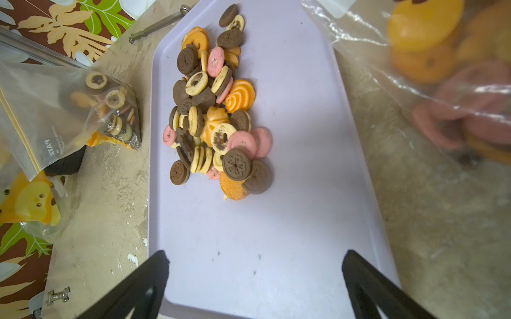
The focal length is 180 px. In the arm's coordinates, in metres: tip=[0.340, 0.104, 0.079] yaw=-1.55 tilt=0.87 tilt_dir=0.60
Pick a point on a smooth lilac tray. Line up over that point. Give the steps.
Smooth lilac tray: at (276, 235)
Where the gripper would land: (297, 240)
Gap right in the image ≈ -0.019 m
Gap up in the image ≈ 0.002 m
Image right, in the arm's axes = (cos(yaw), sin(yaw)) = (cos(-1.55), sin(-1.55)) = (0.021, -1.000)
Image up, in the arm's axes = (-sin(yaw), cos(yaw)) = (1.000, 0.021)
Move = gap right × image right + gap up × image up = -0.019 × (0.021, -1.000) + 0.002 × (1.000, 0.021) = (0.002, 0.019) m
Target = tip + move = (0.340, 0.104) + (0.002, 0.019) = (0.342, 0.123) m
Distance to move = √(0.002² + 0.019²) = 0.019 m
Lined up to begin with (within 0.02 m)? 0.019 < 0.02, so yes
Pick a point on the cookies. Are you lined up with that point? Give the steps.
Cookies: at (215, 110)
Where the gripper would land: (297, 240)
Gap right in the image ≈ -0.078 m
Gap up in the image ≈ 0.121 m
Image right, in the arm's axes = (cos(yaw), sin(yaw)) = (cos(-1.55), sin(-1.55)) = (0.021, -1.000)
Image up, in the arm's axes = (-sin(yaw), cos(yaw)) = (1.000, 0.021)
Move = gap right × image right + gap up × image up = -0.078 × (0.021, -1.000) + 0.121 × (1.000, 0.021) = (0.119, 0.081) m
Target = tip + move = (0.340, 0.104) + (0.119, 0.081) = (0.459, 0.185) m
Distance to move = √(0.119² + 0.081²) = 0.144 m
Lined up (within 0.02 m)? 0.144 ≥ 0.02, so no
